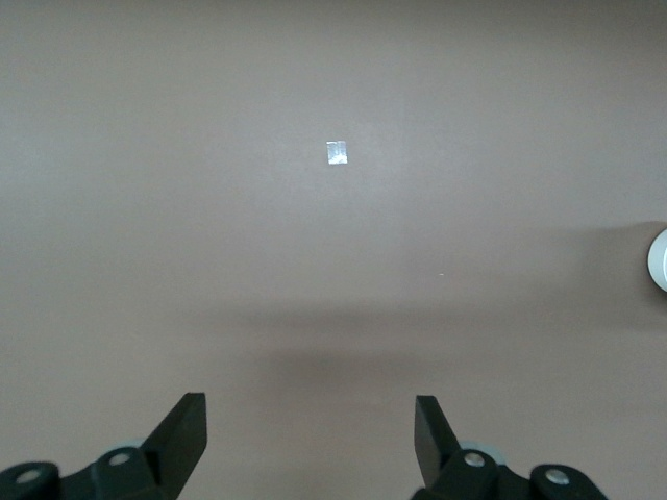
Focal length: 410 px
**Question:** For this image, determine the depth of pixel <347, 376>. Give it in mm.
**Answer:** It's about 571mm away.

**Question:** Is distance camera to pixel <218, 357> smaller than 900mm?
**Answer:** Yes

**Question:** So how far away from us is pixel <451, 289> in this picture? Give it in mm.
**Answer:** It's 553mm away.

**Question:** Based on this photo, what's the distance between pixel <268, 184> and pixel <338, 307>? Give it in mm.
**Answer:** 193mm or so.

